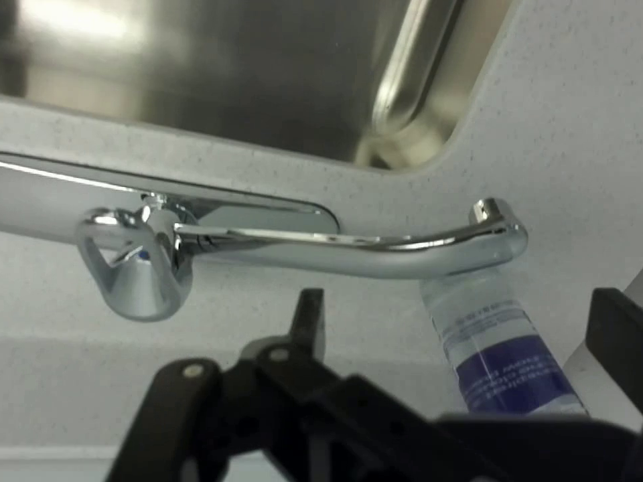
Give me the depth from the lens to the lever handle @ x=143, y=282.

Looking through the camera, the lever handle @ x=143, y=282 is about 10.4 inches away.

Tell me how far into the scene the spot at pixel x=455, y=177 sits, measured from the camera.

The spot at pixel x=455, y=177 sits 14.9 inches from the camera.

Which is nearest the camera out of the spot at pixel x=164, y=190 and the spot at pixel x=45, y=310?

Between the spot at pixel x=164, y=190 and the spot at pixel x=45, y=310, the one closer to the camera is the spot at pixel x=164, y=190.

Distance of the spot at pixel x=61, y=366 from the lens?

The camera is separated from the spot at pixel x=61, y=366 by 16.1 inches.

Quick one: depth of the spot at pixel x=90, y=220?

The scene depth at the spot at pixel x=90, y=220 is 7.9 inches.

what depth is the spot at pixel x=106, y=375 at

The camera is separated from the spot at pixel x=106, y=375 by 16.2 inches.

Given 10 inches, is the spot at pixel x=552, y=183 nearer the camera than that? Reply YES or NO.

NO

